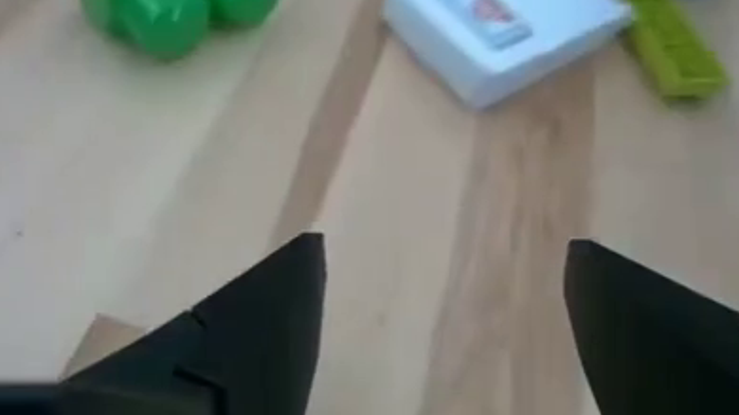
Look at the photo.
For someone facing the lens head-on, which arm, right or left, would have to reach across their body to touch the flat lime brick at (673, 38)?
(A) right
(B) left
(A)
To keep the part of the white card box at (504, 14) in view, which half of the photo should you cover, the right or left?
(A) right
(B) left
(B)
